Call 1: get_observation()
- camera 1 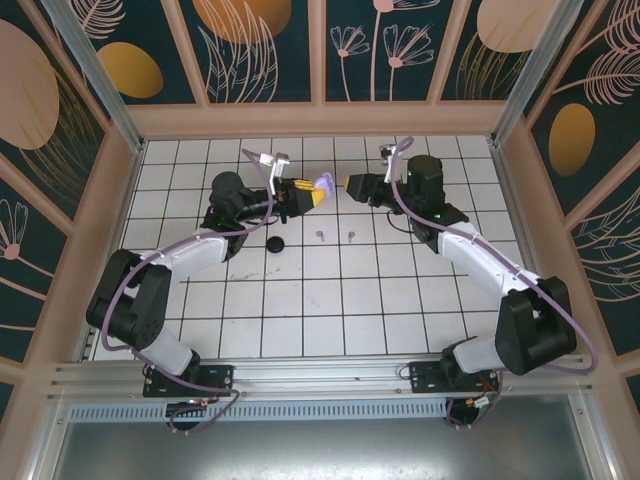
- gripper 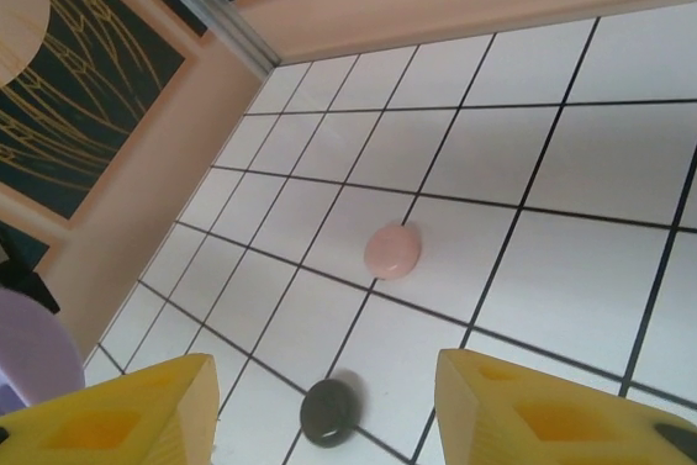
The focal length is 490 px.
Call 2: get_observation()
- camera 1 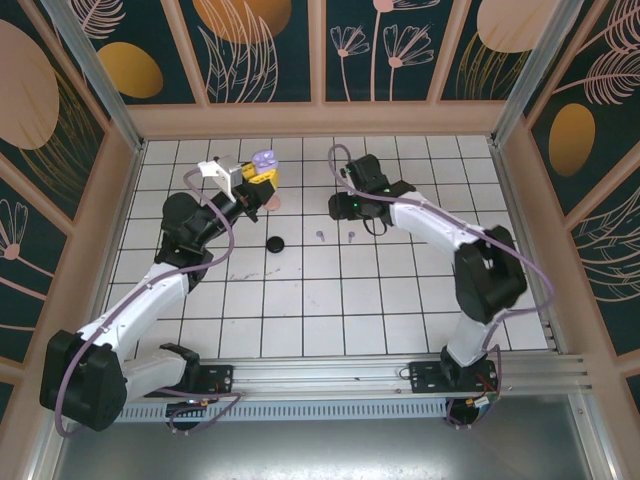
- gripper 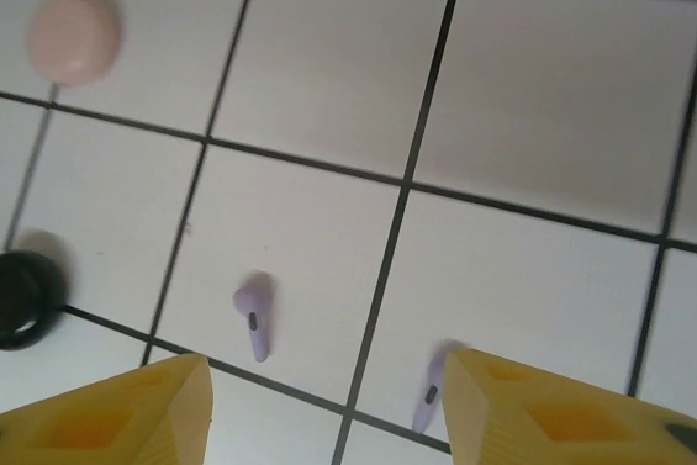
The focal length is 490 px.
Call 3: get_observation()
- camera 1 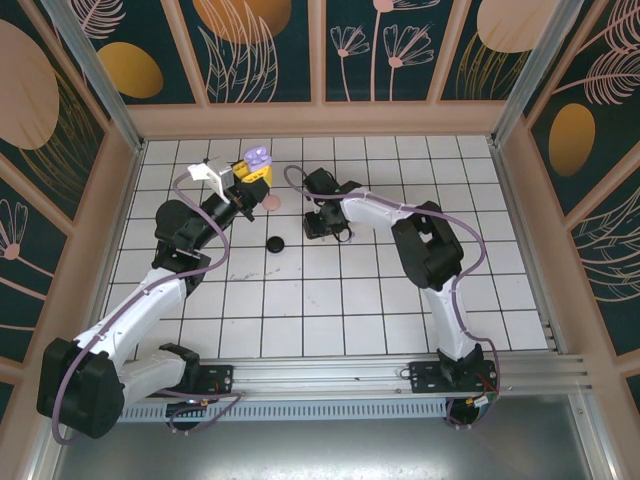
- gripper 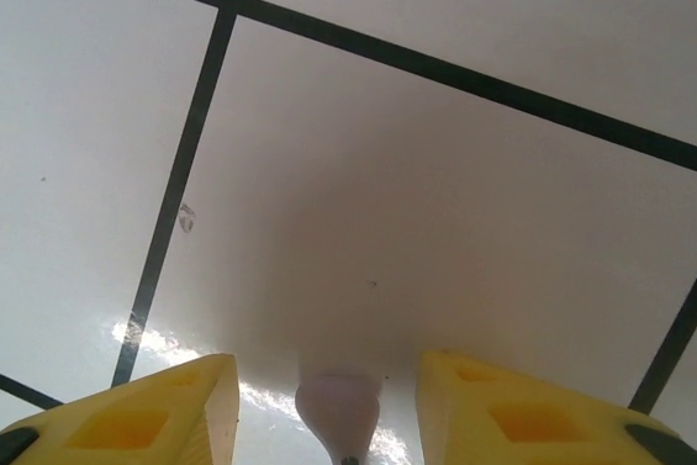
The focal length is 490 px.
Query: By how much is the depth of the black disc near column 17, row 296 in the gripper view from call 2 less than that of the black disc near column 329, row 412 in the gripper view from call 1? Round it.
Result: 5 in
